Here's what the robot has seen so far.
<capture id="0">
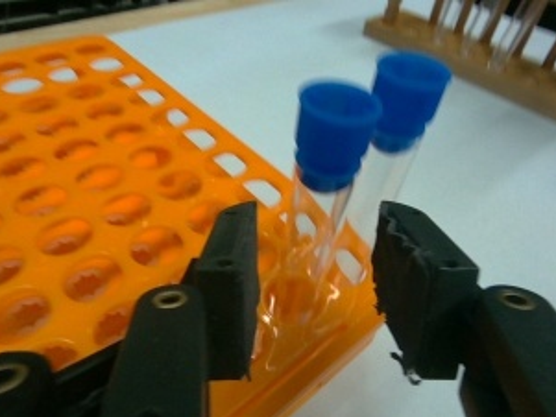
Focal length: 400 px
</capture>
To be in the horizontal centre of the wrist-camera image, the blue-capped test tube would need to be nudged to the left.
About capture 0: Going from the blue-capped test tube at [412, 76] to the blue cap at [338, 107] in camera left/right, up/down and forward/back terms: 17 millimeters left, 9 millimeters down and 8 millimeters back.
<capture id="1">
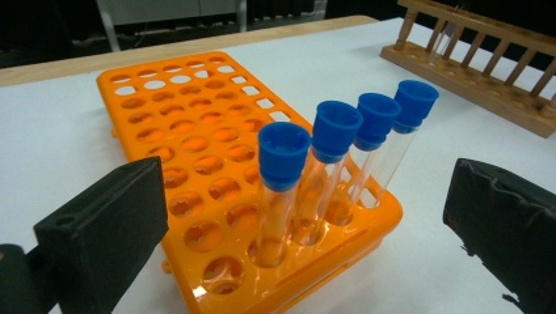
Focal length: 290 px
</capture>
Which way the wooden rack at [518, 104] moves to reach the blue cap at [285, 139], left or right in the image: left.
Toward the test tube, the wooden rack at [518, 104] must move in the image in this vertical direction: down.
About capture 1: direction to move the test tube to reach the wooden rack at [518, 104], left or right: right
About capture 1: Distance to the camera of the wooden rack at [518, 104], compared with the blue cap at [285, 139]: farther.
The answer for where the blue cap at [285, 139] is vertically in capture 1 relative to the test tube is up.
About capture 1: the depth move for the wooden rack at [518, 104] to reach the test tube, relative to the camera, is closer
